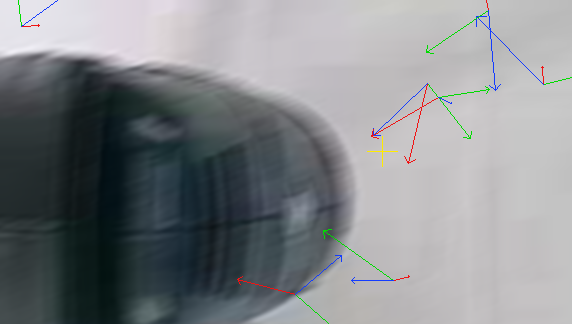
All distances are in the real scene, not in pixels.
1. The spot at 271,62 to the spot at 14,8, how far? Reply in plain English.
The spot at 14,8 lies at a distance from the spot at 271,62 of about 51.1 cm.
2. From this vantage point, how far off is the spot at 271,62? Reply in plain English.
The spot at 271,62 sits 89.8 cm from the camera.
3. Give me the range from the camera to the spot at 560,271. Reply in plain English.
The z-distance from the camera to the spot at 560,271 is 84.2 cm.
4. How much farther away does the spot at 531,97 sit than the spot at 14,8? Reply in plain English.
The additional distance from the camera to the spot at 531,97, beyond the spot at 14,8, is 48.5 cm.
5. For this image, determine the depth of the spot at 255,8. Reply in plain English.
The z-distance from the camera to the spot at 255,8 is 91.6 cm.
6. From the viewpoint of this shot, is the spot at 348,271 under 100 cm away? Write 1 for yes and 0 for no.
1
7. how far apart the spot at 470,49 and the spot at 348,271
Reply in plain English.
Going straight from the spot at 470,49 to the spot at 348,271 covers 32.1 cm.
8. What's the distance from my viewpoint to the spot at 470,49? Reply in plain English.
The spot at 470,49 appears at a camera distance of 90.8 cm.
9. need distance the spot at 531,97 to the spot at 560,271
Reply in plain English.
The real-world distance between the spot at 531,97 and the spot at 560,271 is approximately 21.4 cm.
